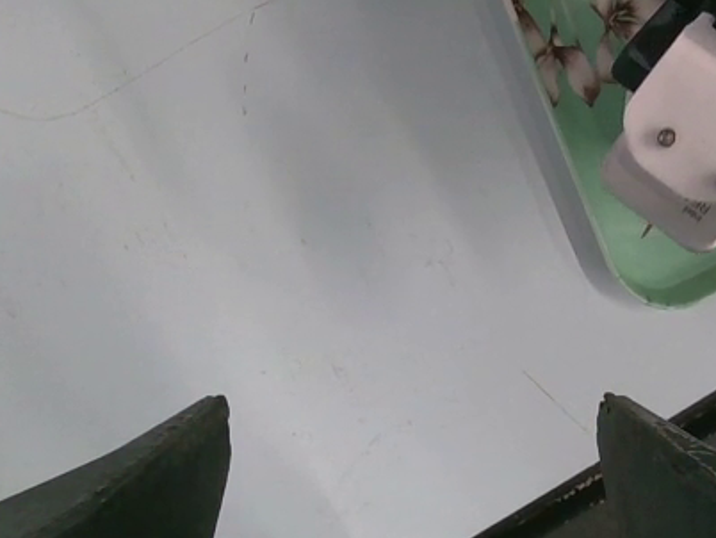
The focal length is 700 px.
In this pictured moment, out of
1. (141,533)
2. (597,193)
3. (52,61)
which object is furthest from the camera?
(597,193)

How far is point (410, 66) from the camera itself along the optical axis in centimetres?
37.9

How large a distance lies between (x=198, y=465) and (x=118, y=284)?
0.833 feet

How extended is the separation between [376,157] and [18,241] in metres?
0.183

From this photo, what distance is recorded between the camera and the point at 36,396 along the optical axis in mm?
361

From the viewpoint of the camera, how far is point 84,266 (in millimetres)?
362

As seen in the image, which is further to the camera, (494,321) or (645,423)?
(494,321)

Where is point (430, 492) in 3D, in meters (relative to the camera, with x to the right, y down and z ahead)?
(0.041, 0.128, 0.387)

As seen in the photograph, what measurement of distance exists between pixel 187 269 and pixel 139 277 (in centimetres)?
2.4

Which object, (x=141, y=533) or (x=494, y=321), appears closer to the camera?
(x=141, y=533)

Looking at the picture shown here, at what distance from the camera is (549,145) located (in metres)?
0.389

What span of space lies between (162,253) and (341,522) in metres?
0.174

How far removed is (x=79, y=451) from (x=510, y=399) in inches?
9.17

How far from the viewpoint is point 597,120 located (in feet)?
1.274

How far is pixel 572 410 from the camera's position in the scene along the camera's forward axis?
0.395 meters

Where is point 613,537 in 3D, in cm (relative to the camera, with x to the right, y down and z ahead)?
(15.5, 16.2, 39.8)

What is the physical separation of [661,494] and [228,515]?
312 mm

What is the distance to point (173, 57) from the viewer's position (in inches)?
14.38

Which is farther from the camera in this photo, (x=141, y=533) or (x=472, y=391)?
(x=472, y=391)

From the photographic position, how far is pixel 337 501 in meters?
0.380

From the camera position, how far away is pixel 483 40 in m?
0.384

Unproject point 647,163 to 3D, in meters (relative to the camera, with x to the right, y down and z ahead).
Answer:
(0.081, -0.030, 0.190)

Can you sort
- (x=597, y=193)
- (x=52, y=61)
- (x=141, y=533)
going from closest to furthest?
(x=141, y=533) → (x=52, y=61) → (x=597, y=193)
